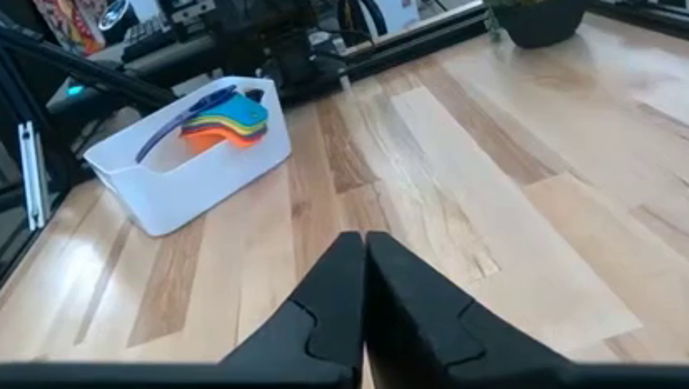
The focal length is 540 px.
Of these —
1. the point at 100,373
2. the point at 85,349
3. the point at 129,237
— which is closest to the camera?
the point at 100,373

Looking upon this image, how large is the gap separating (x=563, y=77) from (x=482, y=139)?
124 mm

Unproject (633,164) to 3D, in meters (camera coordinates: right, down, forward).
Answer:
(0.200, -0.022, 0.389)

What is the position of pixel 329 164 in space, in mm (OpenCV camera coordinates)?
(-16, -31, 544)

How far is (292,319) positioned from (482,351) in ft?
0.077

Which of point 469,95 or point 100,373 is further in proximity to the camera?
point 469,95

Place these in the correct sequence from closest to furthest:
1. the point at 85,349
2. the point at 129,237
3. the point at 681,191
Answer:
1. the point at 681,191
2. the point at 85,349
3. the point at 129,237

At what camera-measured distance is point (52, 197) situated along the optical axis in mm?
719

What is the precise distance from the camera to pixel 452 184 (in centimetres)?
44.1

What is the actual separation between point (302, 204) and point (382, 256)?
0.401 metres

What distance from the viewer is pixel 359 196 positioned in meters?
0.474

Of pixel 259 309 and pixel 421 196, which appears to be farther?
pixel 421 196

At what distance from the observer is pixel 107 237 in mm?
564

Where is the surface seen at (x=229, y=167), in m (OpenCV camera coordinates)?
(-0.117, -0.027, 0.541)

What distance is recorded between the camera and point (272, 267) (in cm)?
42.0

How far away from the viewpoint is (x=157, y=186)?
0.504m

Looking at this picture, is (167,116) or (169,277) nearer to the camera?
(169,277)

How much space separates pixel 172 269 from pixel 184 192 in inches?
3.44

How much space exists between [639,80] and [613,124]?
0.079 metres

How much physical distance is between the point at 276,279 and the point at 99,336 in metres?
0.147

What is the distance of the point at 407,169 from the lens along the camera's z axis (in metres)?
0.484

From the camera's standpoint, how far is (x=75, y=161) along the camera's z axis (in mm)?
739

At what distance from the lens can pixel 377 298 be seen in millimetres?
88
